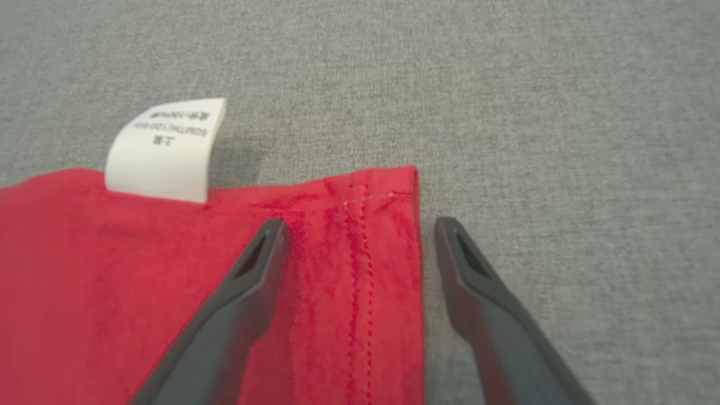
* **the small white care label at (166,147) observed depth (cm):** 10.0
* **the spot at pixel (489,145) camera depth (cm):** 11.7
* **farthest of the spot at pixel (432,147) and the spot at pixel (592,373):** spot at pixel (432,147)
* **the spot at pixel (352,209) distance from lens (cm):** 10.5
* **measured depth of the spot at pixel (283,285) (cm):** 10.1
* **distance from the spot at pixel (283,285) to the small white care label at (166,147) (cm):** 5.0
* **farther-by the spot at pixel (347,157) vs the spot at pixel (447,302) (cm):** 2.8
